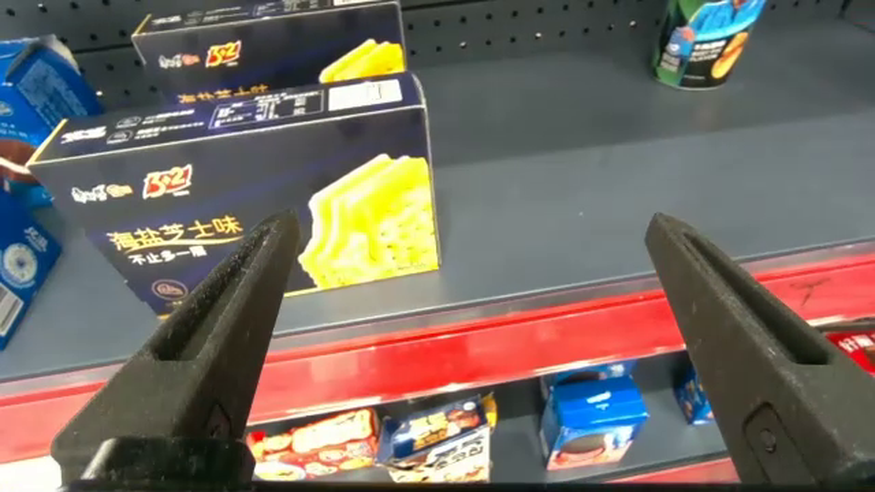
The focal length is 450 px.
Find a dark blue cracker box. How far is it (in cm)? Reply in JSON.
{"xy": [168, 176], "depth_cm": 18.2}
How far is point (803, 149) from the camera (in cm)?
30.8
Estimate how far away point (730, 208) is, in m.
0.262
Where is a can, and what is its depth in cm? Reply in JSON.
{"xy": [706, 25], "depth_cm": 33.7}
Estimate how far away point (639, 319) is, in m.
0.220
